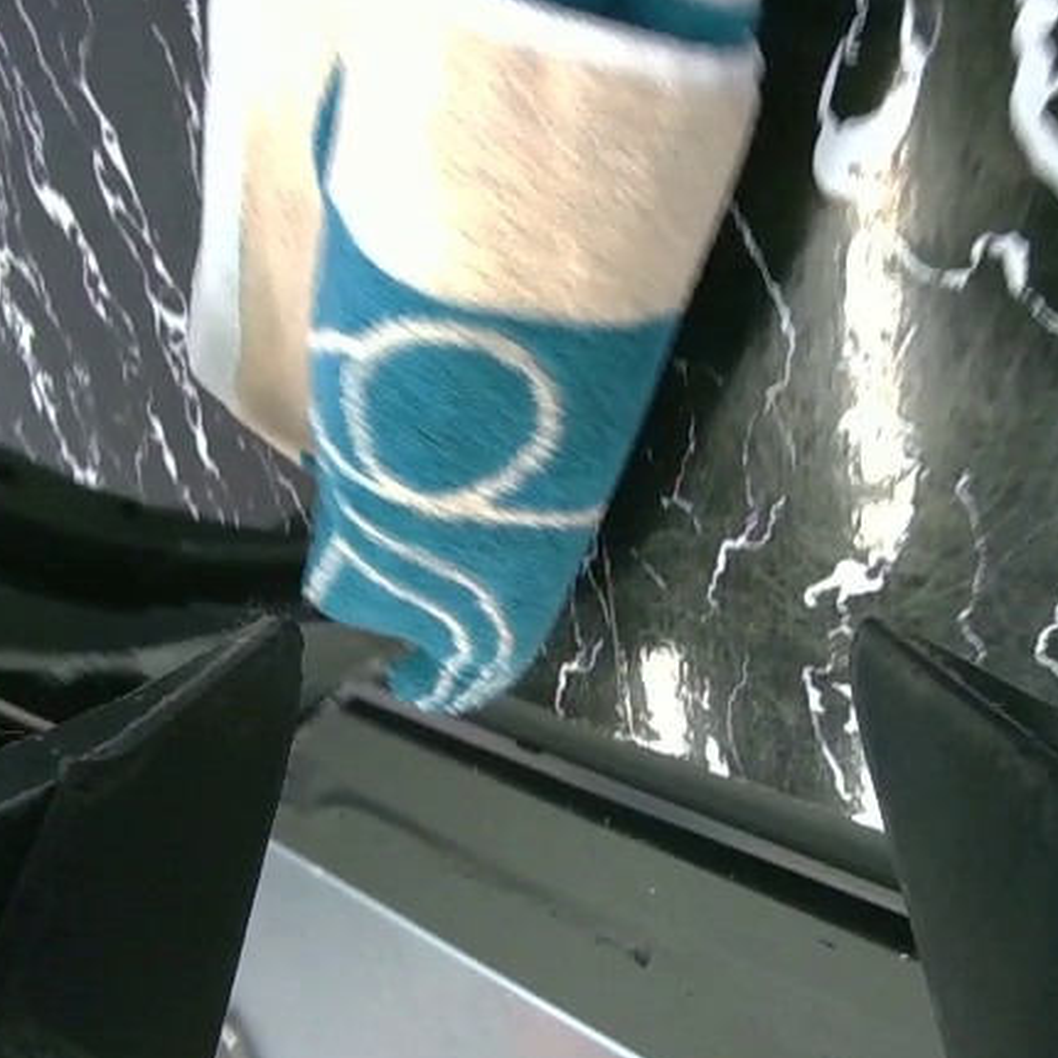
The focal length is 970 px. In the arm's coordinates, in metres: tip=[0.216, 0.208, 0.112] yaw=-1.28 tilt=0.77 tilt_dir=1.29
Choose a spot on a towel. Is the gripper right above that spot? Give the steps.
Towel: at (540, 104)
Where the gripper would land: (863, 432)
Error right in the image ≈ -0.034 m
Error up in the image ≈ 0.073 m
Image right, in the arm's axes = (cos(yaw), sin(yaw)) = (cos(-1.28), sin(-1.28)) = (0.287, -0.958)
Image up, in the arm's axes = (-sin(yaw), cos(yaw)) = (0.958, 0.287)
Move = error right * image right + error up * image up = -0.034 * (0.287, -0.958) + 0.073 * (0.958, 0.287) = (0.060, 0.054) m
Goal = tip + move = (0.216, 0.208) + (0.060, 0.054) = (0.276, 0.262) m
Length of the move = sqrt(0.060^2 + 0.054^2) = 0.081 m
Lined up (within 0.02 m)? 0.081 >= 0.02, so no
